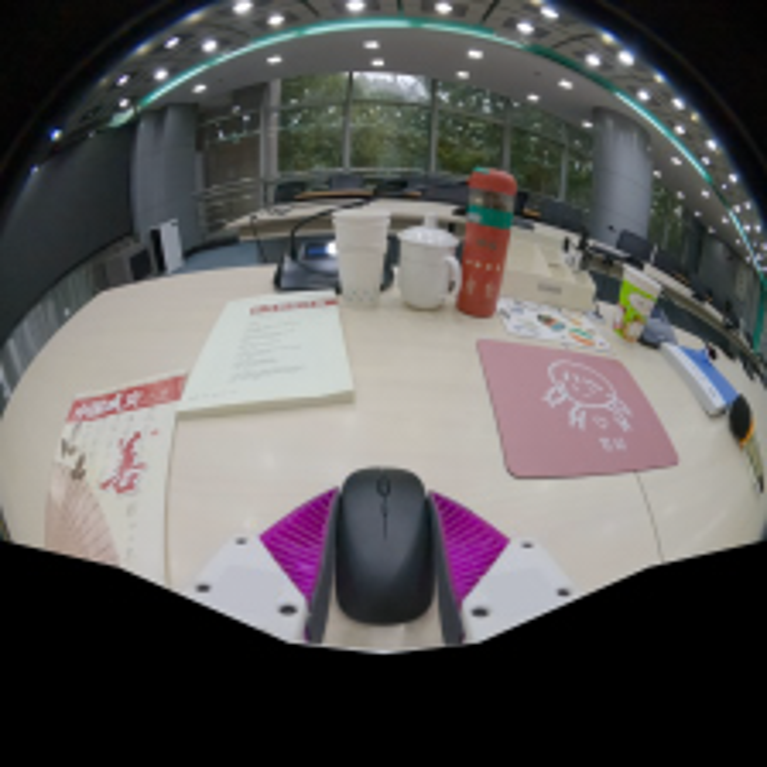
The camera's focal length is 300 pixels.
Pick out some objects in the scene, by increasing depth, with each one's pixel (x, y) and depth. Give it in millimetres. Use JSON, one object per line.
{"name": "pink mouse pad", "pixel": [559, 412], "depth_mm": 275}
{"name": "red thermos bottle", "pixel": [491, 193], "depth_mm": 319}
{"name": "white paper notepad", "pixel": [265, 350], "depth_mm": 325}
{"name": "white paper cup", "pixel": [361, 237], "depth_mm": 360}
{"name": "white ceramic mug", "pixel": [429, 272], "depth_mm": 389}
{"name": "sticker sheet", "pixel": [532, 320], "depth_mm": 441}
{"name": "black electronic device", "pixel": [313, 268], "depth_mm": 494}
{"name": "beige storage box", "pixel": [535, 272], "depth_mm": 504}

